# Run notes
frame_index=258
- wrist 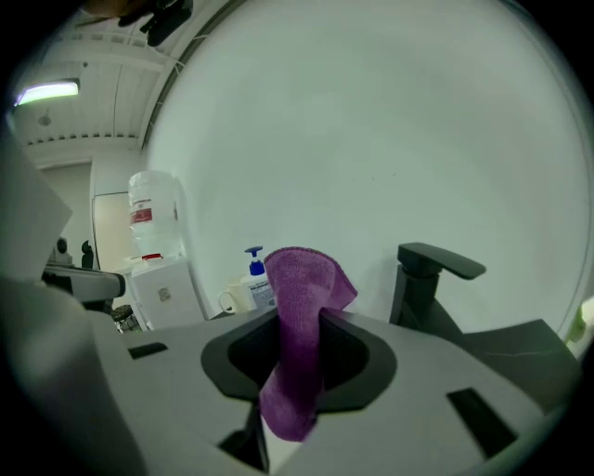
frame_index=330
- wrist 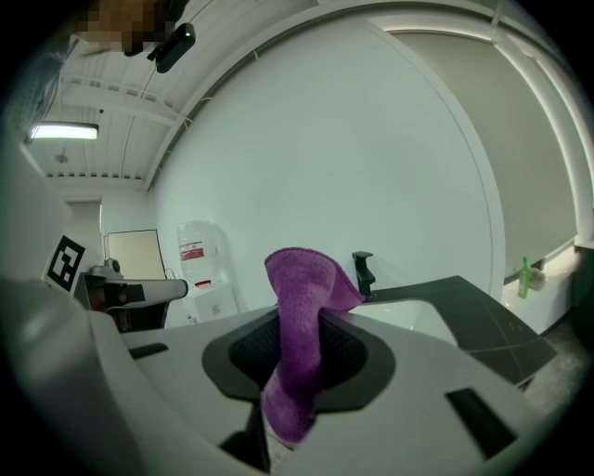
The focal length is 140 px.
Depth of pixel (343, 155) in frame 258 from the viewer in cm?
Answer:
20.3 cm
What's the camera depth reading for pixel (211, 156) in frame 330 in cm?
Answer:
98.5 cm
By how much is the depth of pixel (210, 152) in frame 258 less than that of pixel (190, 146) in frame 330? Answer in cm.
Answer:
79.4 cm
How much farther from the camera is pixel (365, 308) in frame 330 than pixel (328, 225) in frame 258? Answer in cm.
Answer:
26.5 cm
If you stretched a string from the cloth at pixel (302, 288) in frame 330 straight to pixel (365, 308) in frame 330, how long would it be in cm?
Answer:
55.5 cm
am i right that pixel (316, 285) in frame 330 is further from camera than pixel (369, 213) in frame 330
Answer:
No
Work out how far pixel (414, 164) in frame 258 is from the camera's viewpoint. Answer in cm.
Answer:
15.4 cm
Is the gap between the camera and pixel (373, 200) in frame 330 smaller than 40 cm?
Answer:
No
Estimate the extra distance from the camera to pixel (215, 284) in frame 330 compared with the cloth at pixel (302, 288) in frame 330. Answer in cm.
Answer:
79.6 cm
